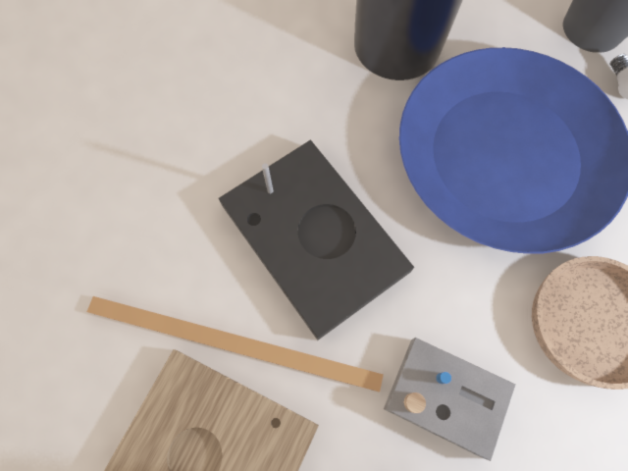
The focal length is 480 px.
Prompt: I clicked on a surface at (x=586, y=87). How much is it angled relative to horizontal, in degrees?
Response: Approximately 40°

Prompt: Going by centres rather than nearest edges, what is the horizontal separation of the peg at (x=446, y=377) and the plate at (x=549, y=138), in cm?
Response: Approximately 19.2 cm

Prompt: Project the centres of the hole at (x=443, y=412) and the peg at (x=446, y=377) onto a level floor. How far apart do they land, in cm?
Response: Approximately 2.2 cm

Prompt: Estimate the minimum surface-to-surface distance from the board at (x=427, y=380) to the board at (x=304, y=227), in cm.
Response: Approximately 3.9 cm

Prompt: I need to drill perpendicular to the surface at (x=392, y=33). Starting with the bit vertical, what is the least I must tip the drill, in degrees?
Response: Approximately 89°

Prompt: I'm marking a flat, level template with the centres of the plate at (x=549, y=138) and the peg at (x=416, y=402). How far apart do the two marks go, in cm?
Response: Approximately 21.4 cm

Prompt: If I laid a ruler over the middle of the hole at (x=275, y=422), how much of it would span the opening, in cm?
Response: Approximately 0.7 cm

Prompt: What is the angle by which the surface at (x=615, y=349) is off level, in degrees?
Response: Approximately 0°

